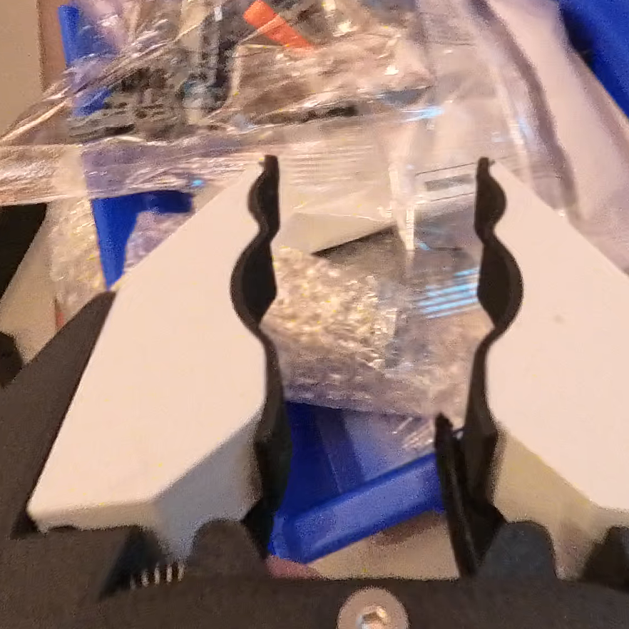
What's nearer the camera in this picture, pixel column 317, row 288 or pixel column 180, row 253?

pixel column 180, row 253

Depth of pixel column 583, row 104 from the viewer?

7.2 inches

Which is nearest the camera out of pixel column 583, row 495 and pixel column 13, row 254?

pixel column 583, row 495

Camera distance of pixel column 231, row 108?

7.9 inches

Pixel column 224, row 167: more than 5 inches from the lens or not? Yes or no?

yes

distance pixel column 583, row 495 and pixel column 224, row 167

6.2 inches

